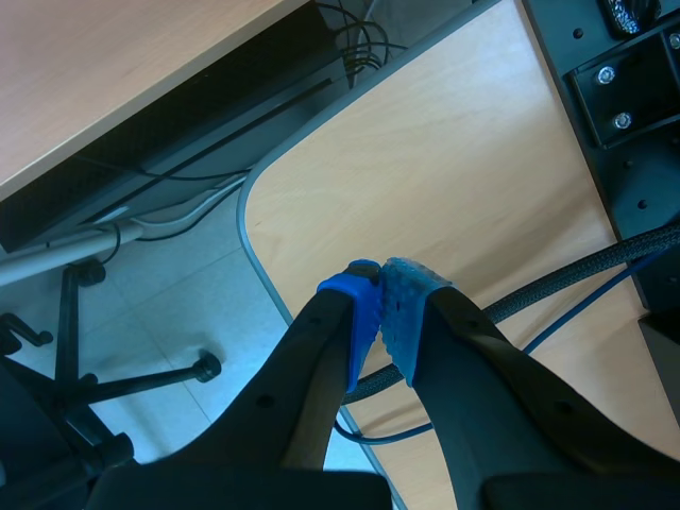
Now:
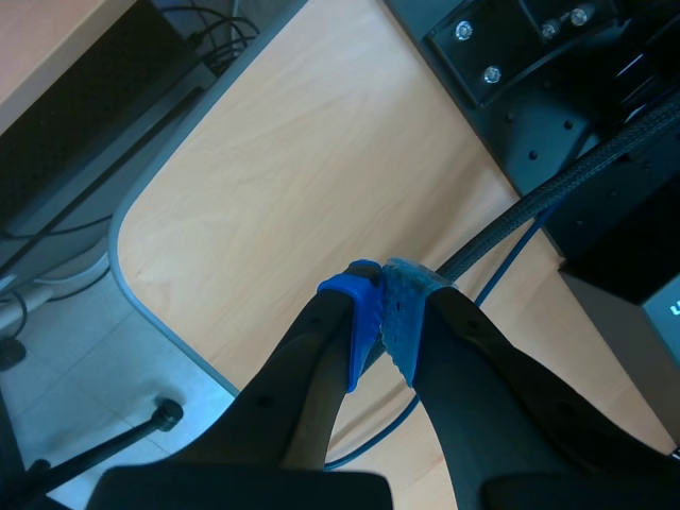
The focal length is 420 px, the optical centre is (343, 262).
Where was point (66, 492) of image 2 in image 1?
[104, 409]
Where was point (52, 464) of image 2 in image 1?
[99, 380]
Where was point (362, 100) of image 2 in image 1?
[492, 119]
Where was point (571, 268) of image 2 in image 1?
[652, 320]
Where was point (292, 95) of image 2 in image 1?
[431, 101]
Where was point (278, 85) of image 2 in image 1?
[421, 90]
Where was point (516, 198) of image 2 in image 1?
[614, 240]
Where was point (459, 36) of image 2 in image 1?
[600, 79]
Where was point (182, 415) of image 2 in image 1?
[219, 372]
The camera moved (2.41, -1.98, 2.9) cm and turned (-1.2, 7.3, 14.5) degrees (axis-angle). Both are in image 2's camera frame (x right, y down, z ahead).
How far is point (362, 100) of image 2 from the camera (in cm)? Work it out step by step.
Match in image 1: (492, 119)
Lens distortion: small
Without the rotation = (492, 119) rotated by (1.2, -7.3, -14.5) degrees = (395, 88)
Disparity in x = 395 − 362 = 33 px
Pixels from centre = 395 − 343 = 52 px
Depth = (focal length × move right − pixels from centre × move ahead) / disparity = (420 × 2.41 − 52 × 2.9) / 33 = (1012.2 − 150.8) / 33 = 861.4 / 33 = 26.1 cm
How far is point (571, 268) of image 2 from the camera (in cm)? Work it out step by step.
Match in image 1: (652, 320)
Lens distortion: small
Without the rotation = (652, 320) rotated by (1.2, -7.3, -14.5) degrees = (580, 241)
Disparity in y = 241 − 268 = -27 px
Pixels from centre = 241 − 262 = -21 px
Depth = (focal length × move down − pixels from centre × move ahead) / disparity = (420 × (-1.98) − (-21) × 2.9) / (-27) = (-831.6 − (-60.9)) / (-27) = -770.7 / (-27) = 28.5 cm
